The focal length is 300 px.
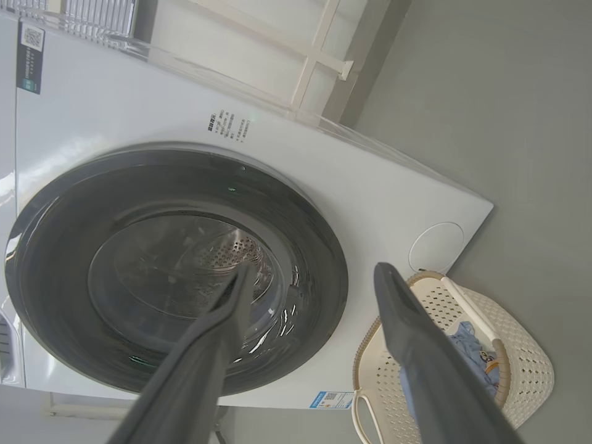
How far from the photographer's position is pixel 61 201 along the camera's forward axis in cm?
33.4

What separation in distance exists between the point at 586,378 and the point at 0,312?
76.1 centimetres

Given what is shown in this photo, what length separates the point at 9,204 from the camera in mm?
356

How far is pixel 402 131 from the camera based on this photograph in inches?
32.04

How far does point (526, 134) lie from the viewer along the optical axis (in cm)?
48.6

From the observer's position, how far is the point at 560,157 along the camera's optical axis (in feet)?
1.407

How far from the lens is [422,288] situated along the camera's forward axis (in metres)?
0.479

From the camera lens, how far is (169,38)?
0.966m

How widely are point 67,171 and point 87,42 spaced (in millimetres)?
142

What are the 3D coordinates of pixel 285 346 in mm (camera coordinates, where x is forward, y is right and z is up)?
(516, -18, -211)

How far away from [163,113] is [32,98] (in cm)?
12.8

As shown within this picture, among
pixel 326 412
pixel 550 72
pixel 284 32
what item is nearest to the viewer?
pixel 550 72

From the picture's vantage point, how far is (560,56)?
1.508 ft

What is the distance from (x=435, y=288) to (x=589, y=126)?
314 millimetres

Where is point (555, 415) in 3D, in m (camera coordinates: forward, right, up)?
(0.353, 0.319, -0.239)

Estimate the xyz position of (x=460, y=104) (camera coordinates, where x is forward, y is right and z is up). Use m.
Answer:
(0.641, 0.352, 0.251)

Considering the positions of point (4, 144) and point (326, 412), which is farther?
point (326, 412)

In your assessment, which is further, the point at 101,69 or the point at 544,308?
the point at 544,308

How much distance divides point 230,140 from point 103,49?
0.152 m

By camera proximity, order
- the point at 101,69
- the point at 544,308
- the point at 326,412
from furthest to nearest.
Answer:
the point at 326,412 > the point at 544,308 > the point at 101,69

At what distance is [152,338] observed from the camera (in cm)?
51.6

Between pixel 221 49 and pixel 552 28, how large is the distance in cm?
89.9

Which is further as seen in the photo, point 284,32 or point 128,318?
point 284,32
